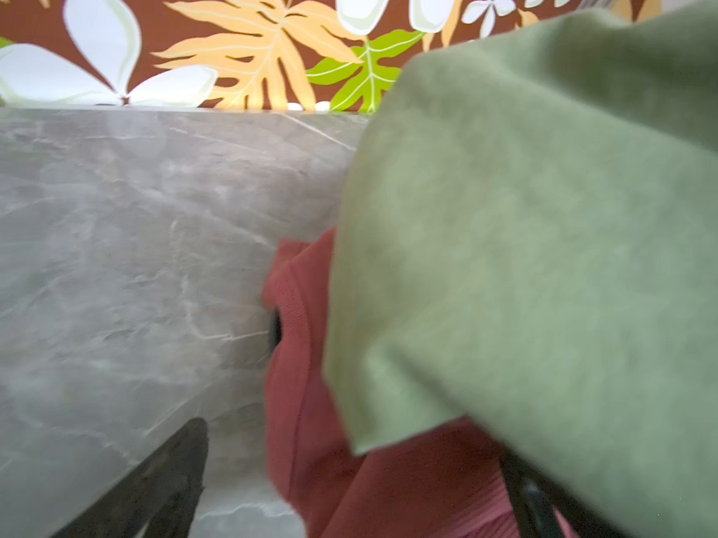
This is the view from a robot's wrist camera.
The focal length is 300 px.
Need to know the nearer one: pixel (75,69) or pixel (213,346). pixel (213,346)
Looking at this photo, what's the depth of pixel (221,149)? 35.6 cm
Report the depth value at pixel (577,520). 6.5 cm
